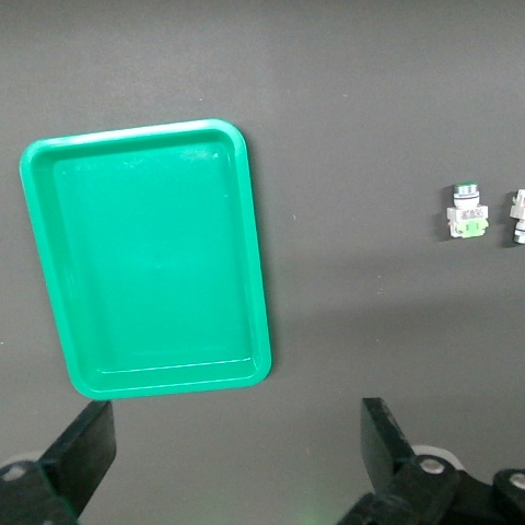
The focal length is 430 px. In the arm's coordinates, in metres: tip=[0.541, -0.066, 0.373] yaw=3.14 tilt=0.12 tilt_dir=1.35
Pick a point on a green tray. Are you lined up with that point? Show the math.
Green tray: at (35, 219)
Spot straight below the gripper: (265, 254)
Gap right in the picture ≈ -0.269 m
Gap up in the picture ≈ 0.054 m
Picture right, in the arm's axes = (cos(yaw), sin(yaw)) = (cos(3.14), sin(3.14)) = (-1.000, 0.002)
Picture up, in the arm's axes = (-sin(yaw), cos(yaw)) = (-0.002, -1.000)
Move = gap right × picture right + gap up × picture up = -0.269 × (-1.000, 0.002) + 0.054 × (-0.002, -1.000) = (0.269, -0.055) m
New position = tip + move = (0.541, -0.066) + (0.269, -0.055) = (0.810, -0.121) m
Distance to move = √(0.269² + (-0.055)²) = 0.275 m
Lined up (within 0.02 m)? 0.275 ≥ 0.02, so no
